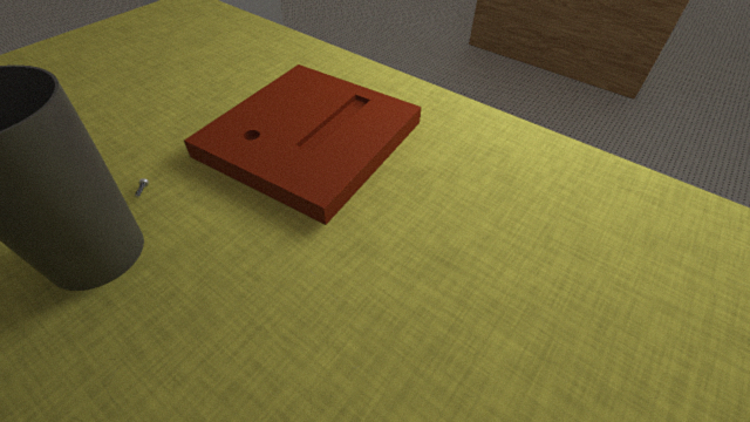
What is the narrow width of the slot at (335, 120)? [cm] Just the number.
2.3
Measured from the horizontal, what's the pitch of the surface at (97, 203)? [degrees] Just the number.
87
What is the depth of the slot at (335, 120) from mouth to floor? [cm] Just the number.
0.7
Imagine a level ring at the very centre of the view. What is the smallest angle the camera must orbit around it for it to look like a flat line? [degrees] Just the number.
48
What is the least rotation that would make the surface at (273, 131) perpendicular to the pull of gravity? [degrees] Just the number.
0
